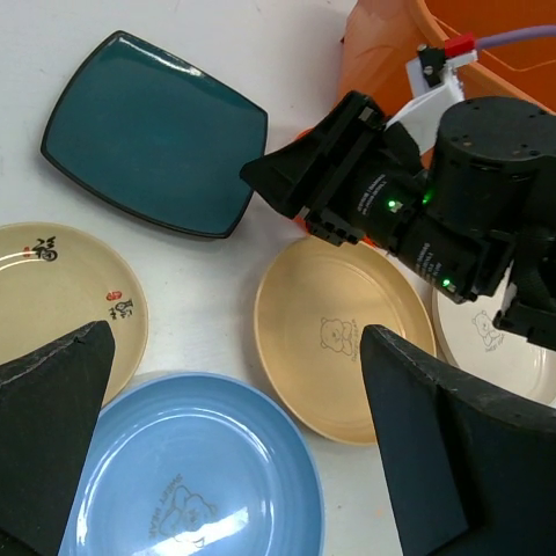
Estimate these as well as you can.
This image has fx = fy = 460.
Measured from the fingertips, the blue plate at (190,475) is 0.227 meters away.
Aligning the TCP with the yellow-orange at (336,336) requires a shift to the right.
